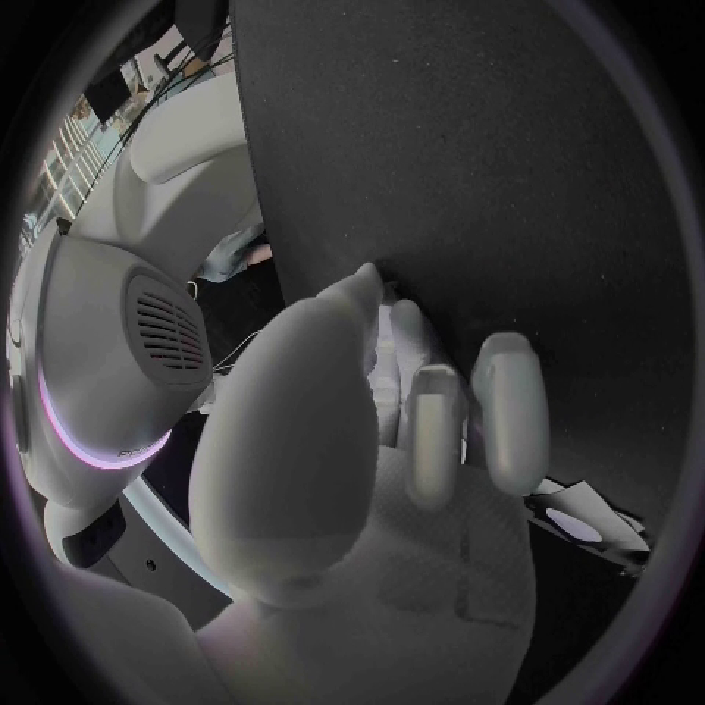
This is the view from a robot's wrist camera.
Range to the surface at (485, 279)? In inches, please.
approximately 2.9 inches
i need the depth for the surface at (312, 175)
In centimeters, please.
approximately 10.4 centimeters
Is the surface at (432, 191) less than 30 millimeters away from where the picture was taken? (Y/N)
N
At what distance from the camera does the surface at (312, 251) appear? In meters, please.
approximately 0.177 meters
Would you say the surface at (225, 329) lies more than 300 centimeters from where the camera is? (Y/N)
N
